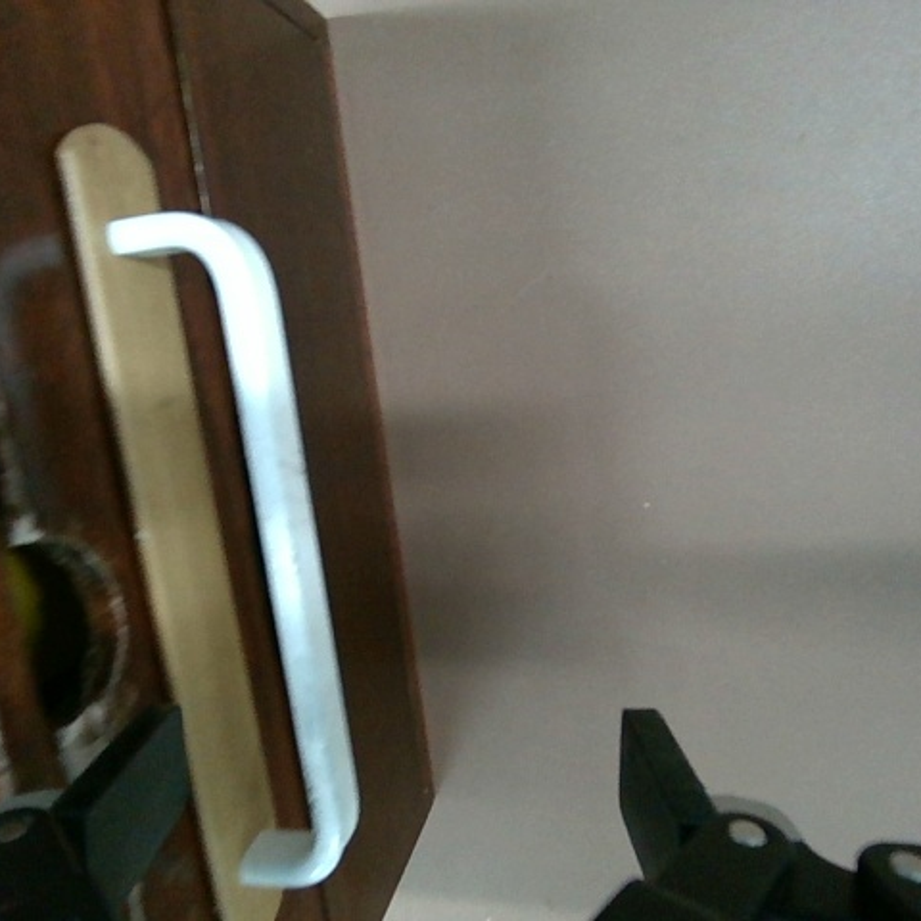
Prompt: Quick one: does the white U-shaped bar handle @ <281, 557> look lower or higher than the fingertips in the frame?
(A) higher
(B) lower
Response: (A)

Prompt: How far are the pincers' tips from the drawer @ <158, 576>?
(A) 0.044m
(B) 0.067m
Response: (B)

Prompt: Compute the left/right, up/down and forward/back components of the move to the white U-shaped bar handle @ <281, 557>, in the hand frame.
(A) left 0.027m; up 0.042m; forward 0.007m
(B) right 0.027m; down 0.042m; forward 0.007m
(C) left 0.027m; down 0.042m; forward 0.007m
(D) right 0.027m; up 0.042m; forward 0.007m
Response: (A)

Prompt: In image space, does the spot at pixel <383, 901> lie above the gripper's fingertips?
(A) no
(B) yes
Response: (A)

